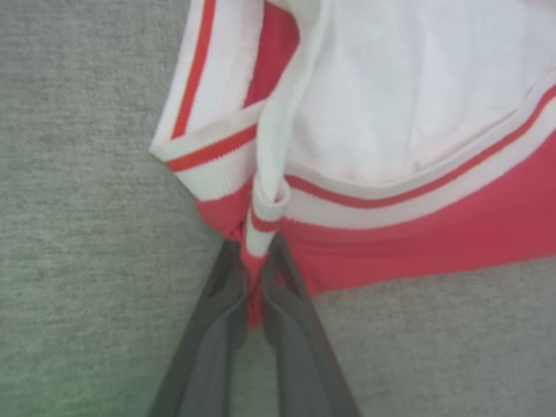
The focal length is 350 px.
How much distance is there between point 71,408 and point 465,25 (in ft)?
0.50

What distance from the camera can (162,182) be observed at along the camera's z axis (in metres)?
0.09

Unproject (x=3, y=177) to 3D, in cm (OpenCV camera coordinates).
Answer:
(-6.8, -0.8, 8.5)

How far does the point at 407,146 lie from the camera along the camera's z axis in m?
0.10

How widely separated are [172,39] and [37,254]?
6.8 centimetres

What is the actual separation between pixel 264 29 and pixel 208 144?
0.04 meters

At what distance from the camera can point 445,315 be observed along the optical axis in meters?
0.11

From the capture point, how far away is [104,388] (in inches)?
3.33

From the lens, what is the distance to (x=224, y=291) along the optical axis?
0.254 feet

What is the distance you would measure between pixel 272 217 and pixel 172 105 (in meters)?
0.04

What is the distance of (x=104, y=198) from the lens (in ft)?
0.29

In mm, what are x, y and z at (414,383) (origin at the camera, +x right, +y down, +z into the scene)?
(41, 52, 103)

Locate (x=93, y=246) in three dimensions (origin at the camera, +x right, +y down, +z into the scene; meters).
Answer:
(-0.047, 0.010, 0.088)

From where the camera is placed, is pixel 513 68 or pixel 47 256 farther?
pixel 513 68

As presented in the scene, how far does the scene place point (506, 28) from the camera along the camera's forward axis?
10.9cm

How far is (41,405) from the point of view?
0.08 meters

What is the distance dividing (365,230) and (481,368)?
0.200 ft

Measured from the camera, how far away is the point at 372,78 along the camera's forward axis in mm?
100

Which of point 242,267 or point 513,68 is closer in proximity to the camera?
point 242,267

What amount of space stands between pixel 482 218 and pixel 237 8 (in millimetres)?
95
